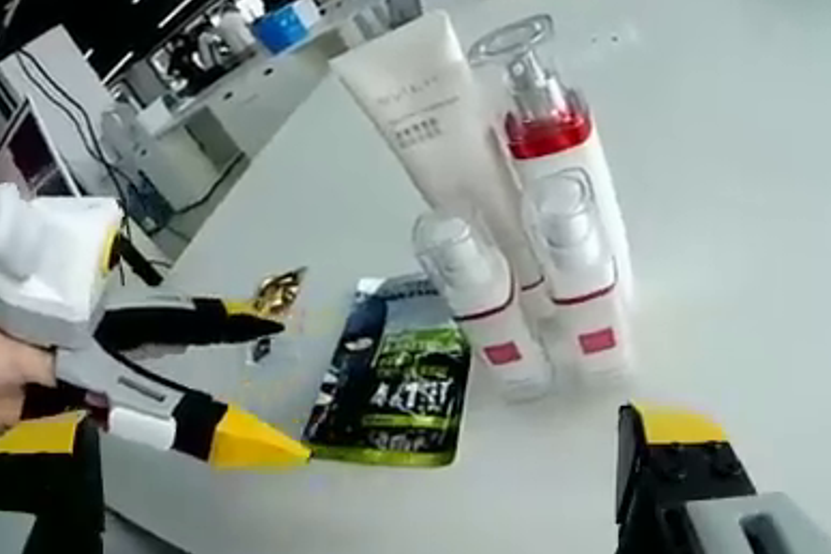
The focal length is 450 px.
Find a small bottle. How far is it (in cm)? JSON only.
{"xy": [462, 265], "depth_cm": 17.0}
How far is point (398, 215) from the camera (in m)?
0.441
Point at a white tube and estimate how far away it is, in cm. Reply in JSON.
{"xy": [411, 78], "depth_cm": 19.0}
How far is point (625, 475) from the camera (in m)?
0.075
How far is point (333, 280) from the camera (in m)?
0.416
